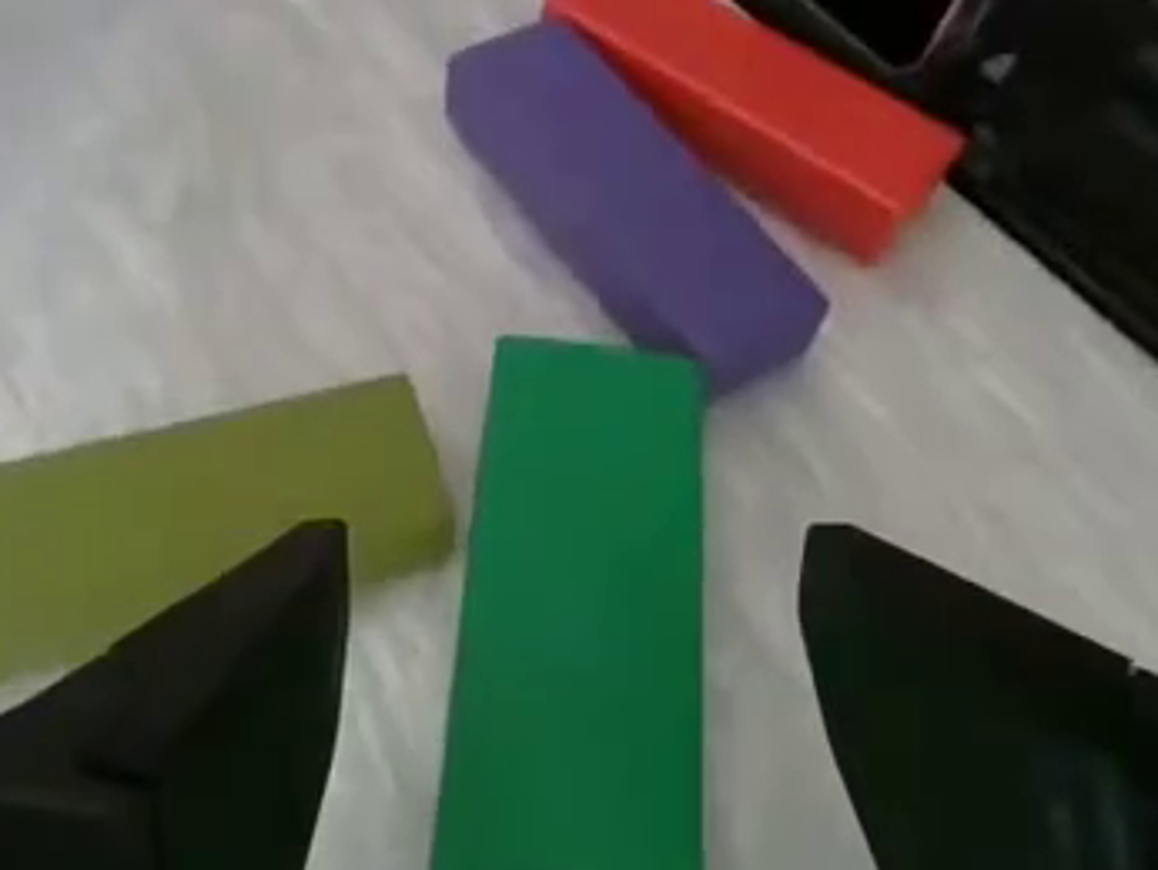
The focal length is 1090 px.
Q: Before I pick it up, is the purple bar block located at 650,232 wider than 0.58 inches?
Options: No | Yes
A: Yes
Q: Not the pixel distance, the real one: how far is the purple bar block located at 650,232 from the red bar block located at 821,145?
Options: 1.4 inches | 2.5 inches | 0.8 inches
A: 1.4 inches
